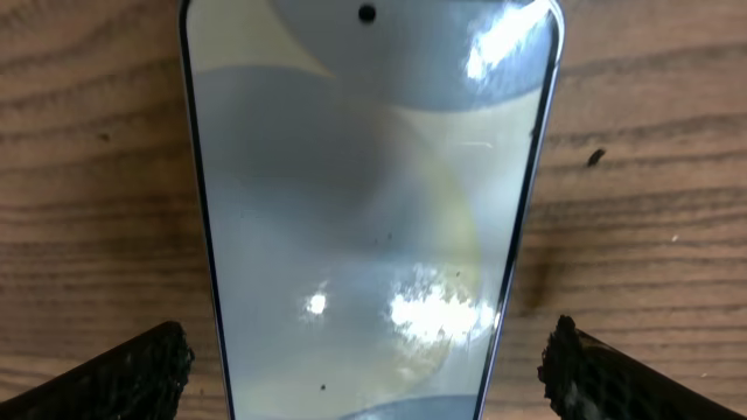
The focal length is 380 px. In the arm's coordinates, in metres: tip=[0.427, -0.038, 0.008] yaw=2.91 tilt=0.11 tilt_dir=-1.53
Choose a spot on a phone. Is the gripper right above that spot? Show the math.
Phone: at (363, 210)
Where the gripper would land: (371, 334)
Offset right in the picture: about -0.002 m
Offset up in the picture: about 0.035 m
Picture right, in the arm's axes = (cos(yaw), sin(yaw)) = (cos(2.91), sin(2.91)) = (-0.973, 0.230)
Picture up, in the arm's axes = (-sin(yaw), cos(yaw)) = (-0.230, -0.973)
Move = offset right * picture right + offset up * picture up = -0.002 * (-0.973, 0.230) + 0.035 * (-0.230, -0.973) = (-0.006, -0.035) m
New position = tip + move = (0.427, -0.038) + (-0.006, -0.035) = (0.421, -0.073) m
Length of the move = sqrt((-0.006)^2 + (-0.035)^2) = 0.036 m
Lined up (within 0.02 m)? 0.036 >= 0.02, so no
